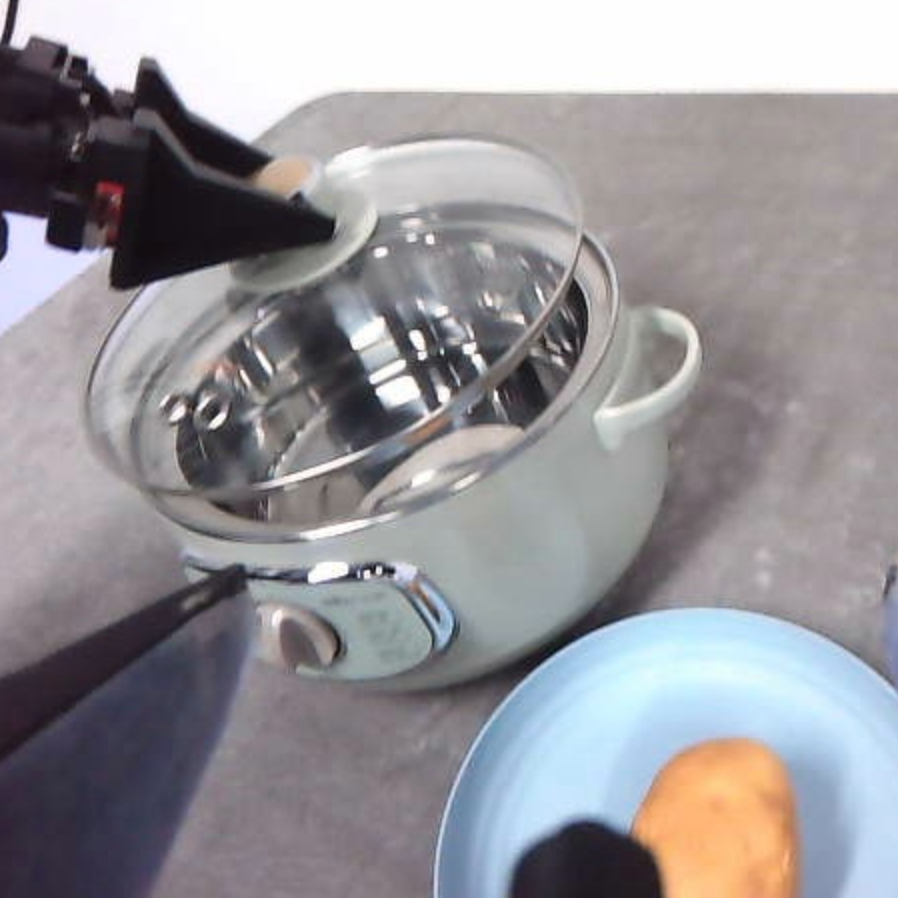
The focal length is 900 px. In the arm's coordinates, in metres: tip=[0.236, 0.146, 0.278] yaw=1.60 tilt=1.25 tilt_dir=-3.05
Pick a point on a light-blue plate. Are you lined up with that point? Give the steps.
Light-blue plate: at (577, 747)
Where the gripper would land if lowered vertically: (646, 847)
Offset right in the image ≈ -0.044 m
Offset up in the image ≈ 0.123 m
Image right, in the arm's axes = (cos(yaw), sin(yaw)) = (cos(1.60), sin(1.60)) = (-0.029, 1.000)
Image up, in the arm's axes = (-sin(yaw), cos(yaw)) = (-1.000, -0.029)
Move = offset right × image right + offset up × image up = -0.044 × (-0.029, 1.000) + 0.123 × (-1.000, -0.029) = (-0.122, -0.048) m
Goal = tip + move = (0.236, 0.146) + (-0.122, -0.048) = (0.114, 0.098) m
Distance to move = √((-0.122)² + (-0.048)²) = 0.131 m
Lined up (within 0.02 m)? 0.131 ≥ 0.02, so no
